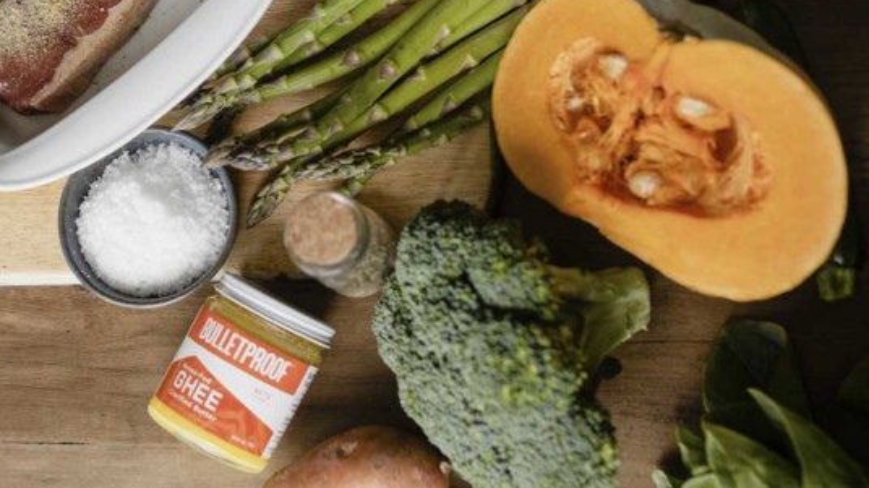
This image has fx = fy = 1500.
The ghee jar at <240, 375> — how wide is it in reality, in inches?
Looks like 2.5 in.
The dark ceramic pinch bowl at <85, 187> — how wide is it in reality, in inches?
Looks like 3.5 in.
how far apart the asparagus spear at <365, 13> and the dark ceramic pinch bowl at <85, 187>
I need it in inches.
It comes to 6.4 in.
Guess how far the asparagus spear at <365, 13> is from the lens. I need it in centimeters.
Depth: 72.3 cm.
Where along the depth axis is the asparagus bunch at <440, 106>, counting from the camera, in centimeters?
Looks like 72.0 cm.
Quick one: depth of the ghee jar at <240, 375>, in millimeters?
Its depth is about 716 mm.
